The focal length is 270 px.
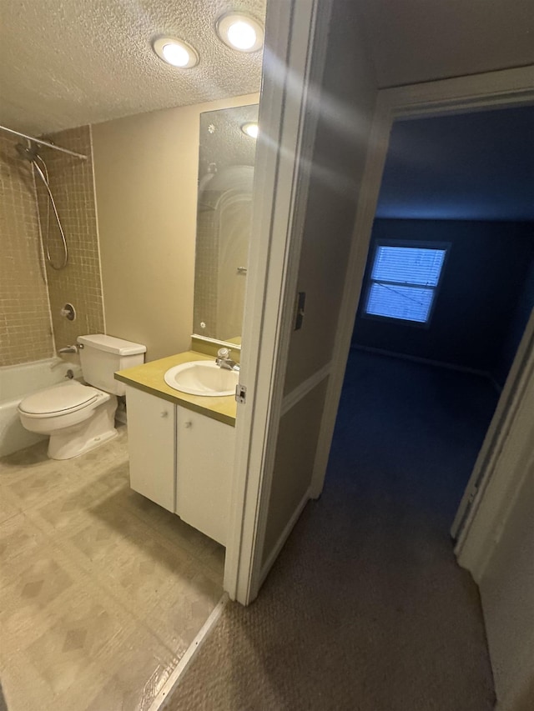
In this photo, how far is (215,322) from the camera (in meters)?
1.68

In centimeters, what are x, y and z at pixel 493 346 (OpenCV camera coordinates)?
(347, -14, 416)

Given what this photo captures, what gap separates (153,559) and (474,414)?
10.8ft

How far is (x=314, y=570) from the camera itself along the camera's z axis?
1.27m

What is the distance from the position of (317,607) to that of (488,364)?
4.63 metres

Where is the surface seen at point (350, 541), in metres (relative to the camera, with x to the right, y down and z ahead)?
(0.44, 0.98, 1.44)

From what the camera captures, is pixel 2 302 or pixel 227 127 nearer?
pixel 227 127

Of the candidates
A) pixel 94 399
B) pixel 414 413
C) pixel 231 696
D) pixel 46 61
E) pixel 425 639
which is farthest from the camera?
pixel 414 413

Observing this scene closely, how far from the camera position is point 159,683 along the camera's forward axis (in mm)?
887

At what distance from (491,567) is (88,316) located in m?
2.91

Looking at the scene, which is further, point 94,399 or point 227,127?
point 94,399

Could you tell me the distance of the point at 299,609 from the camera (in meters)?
1.11

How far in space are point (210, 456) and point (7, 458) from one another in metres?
1.67

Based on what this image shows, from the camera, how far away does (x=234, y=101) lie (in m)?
1.40

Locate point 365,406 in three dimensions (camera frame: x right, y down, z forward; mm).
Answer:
(1077, 554, 2957)

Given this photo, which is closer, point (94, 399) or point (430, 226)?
point (94, 399)

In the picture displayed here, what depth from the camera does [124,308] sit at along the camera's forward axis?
6.50 ft

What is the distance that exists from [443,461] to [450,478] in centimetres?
19

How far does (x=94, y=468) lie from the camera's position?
1799 millimetres

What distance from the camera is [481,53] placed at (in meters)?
0.91

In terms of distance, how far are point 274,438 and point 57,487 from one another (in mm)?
1550

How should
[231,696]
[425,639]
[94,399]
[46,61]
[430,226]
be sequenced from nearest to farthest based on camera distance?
[231,696], [425,639], [46,61], [94,399], [430,226]

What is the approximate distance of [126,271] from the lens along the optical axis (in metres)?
1.90
